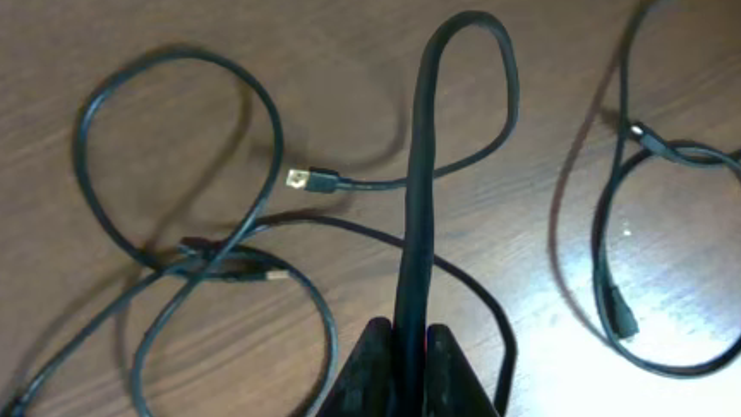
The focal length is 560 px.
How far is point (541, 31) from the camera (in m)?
0.410
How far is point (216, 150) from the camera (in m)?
0.367
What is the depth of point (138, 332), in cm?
35.6
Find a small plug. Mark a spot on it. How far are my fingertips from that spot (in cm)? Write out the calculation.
Where the fingertips would meet: pixel (414, 358), depth ≈ 9.5 cm
Small plug: pixel (314, 181), depth ≈ 37.4 cm
Forward = object depth - fingertip depth = 37.4 - 9.5 = 27.9 cm
Right of the fingertips ≈ -6.7 cm
Down from the fingertips ≈ -1.6 cm
Straight-line distance = sqrt(forward^2 + right^2 + down^2) = sqrt(27.9^2 + (-6.7)^2 + (-1.6)^2) = 28.7 cm
